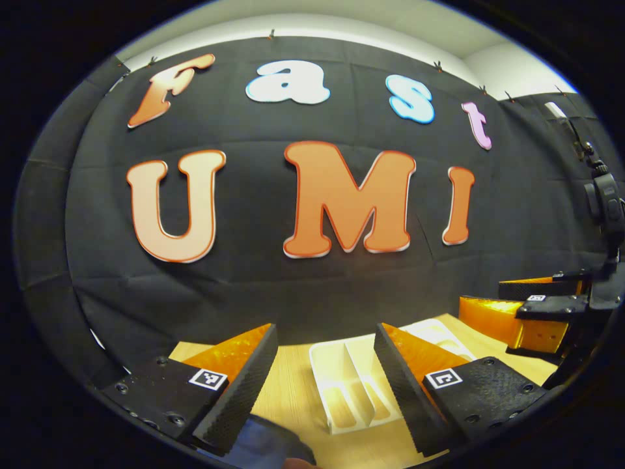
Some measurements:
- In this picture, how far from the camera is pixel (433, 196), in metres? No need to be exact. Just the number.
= 0.56
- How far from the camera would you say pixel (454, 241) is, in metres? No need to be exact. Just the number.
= 0.61
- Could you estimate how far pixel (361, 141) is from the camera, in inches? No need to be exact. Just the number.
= 19
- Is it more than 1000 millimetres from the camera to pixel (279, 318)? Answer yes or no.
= No.
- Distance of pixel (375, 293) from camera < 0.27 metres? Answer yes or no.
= No.
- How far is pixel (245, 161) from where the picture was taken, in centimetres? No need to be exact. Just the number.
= 44
